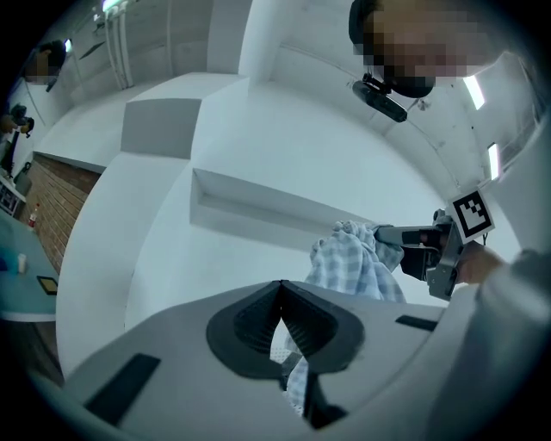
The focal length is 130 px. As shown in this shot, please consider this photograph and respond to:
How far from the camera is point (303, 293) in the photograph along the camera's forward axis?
0.083 metres

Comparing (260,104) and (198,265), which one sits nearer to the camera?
(198,265)

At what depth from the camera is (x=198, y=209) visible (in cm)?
48.4

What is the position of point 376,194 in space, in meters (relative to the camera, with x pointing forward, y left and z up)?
(0.599, -0.536, 0.129)

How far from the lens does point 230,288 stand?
15.99 inches

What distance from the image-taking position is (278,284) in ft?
0.324

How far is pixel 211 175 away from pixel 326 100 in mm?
1660

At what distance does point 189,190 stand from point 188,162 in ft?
0.322

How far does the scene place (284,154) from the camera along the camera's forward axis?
1.681 ft

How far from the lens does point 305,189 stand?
46.1cm

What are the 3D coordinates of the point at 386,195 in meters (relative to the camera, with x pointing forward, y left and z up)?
(0.629, -0.638, 0.130)

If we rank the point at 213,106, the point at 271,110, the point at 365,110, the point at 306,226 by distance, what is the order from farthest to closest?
the point at 365,110 > the point at 271,110 > the point at 306,226 > the point at 213,106

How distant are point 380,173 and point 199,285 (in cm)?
115.3

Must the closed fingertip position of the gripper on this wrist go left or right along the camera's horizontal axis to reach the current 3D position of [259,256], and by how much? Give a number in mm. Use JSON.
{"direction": "left", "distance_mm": 76}

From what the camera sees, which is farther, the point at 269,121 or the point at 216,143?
the point at 269,121

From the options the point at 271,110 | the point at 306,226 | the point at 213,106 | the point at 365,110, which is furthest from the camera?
the point at 365,110

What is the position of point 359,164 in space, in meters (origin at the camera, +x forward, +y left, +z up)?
(0.672, -0.490, 0.318)

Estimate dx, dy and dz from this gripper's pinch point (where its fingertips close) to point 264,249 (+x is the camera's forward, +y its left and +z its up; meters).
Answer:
(0.387, 0.057, -0.068)

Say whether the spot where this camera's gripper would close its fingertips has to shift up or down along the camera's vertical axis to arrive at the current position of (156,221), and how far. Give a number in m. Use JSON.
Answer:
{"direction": "up", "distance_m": 0.044}

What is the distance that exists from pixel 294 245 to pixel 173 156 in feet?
1.848

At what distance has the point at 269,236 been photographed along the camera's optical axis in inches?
20.57

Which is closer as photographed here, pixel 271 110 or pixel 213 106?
pixel 213 106

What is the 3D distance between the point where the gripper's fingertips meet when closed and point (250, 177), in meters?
0.378

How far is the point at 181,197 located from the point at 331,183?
1.850 feet

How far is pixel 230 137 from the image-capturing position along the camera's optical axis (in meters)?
0.479

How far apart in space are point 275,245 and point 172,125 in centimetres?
57.3

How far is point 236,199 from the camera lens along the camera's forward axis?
0.529 meters
